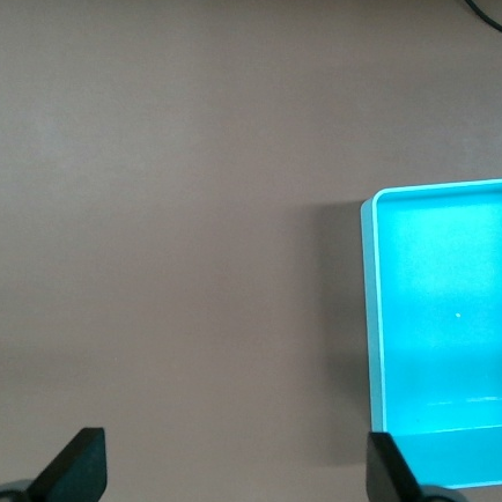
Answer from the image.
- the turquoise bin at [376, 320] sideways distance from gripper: 12.3 centimeters to the right
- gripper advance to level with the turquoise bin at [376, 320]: 29.6 centimeters
